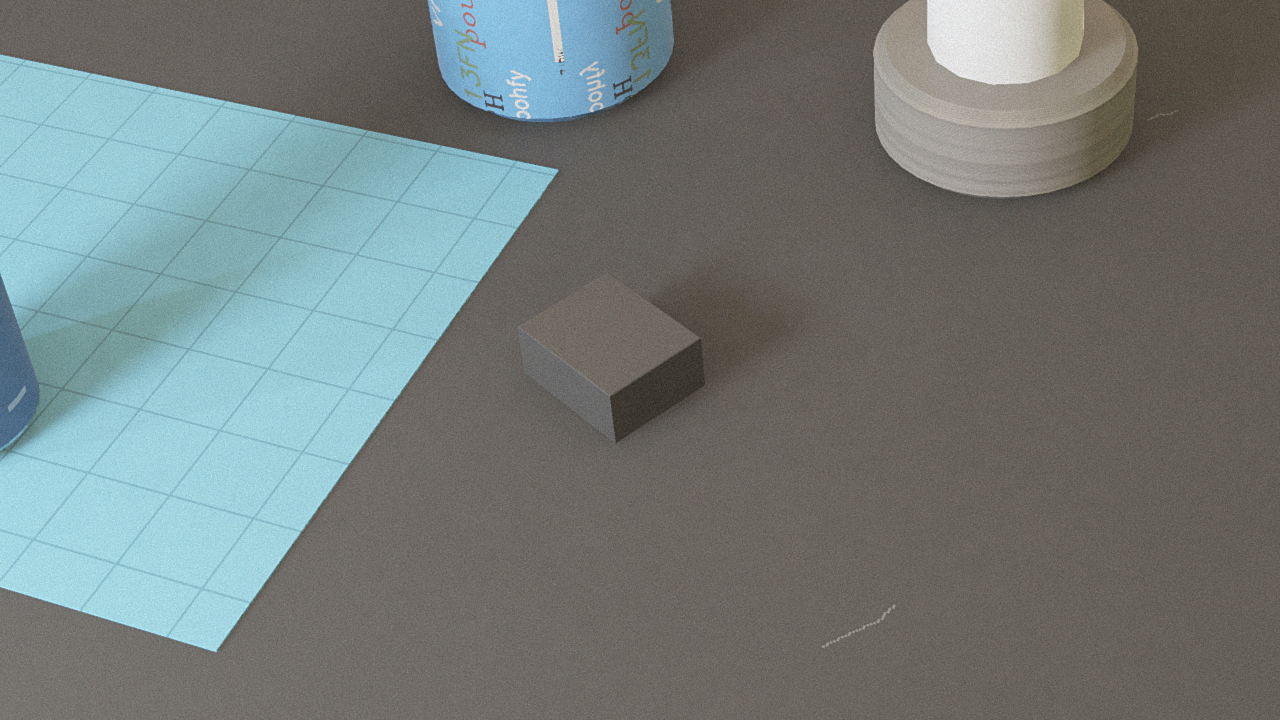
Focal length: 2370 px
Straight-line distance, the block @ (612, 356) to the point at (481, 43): 15 cm.
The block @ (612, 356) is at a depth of 69 cm.
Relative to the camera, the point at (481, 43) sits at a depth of 78 cm.
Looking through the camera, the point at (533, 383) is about 71 cm away.
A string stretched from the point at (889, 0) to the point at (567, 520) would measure 27 cm.
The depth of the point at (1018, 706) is 61 cm.
